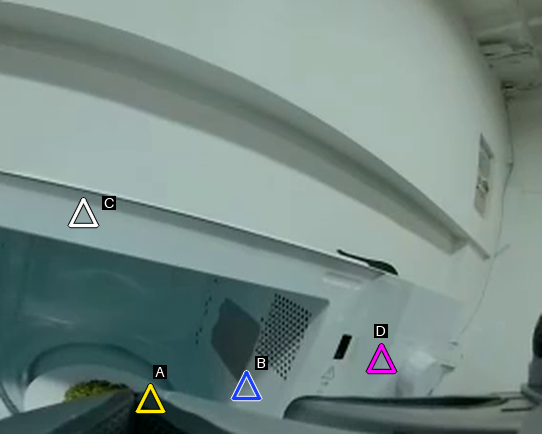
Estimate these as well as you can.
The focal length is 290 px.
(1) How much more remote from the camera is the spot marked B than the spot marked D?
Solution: 1.8 in
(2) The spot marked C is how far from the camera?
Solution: 5.6 in
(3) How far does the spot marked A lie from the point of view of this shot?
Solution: 3.4 in
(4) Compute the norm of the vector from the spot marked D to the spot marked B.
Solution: 5.4 in
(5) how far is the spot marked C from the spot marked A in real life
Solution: 4.4 in
